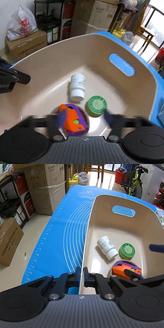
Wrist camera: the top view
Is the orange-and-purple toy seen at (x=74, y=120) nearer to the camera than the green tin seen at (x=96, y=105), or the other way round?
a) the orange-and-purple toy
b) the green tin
a
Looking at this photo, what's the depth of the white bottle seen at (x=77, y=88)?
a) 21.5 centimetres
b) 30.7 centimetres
a
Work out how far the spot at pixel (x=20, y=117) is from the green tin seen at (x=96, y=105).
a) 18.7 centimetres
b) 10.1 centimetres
a
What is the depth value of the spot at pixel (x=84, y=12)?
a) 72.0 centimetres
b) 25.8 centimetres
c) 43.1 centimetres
a
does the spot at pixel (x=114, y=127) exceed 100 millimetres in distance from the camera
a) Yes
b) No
b
